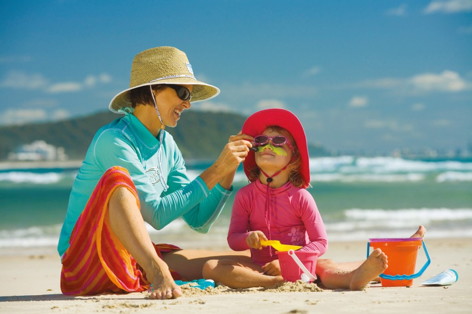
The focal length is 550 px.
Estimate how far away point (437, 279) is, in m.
3.723
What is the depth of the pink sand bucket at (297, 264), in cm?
340.0
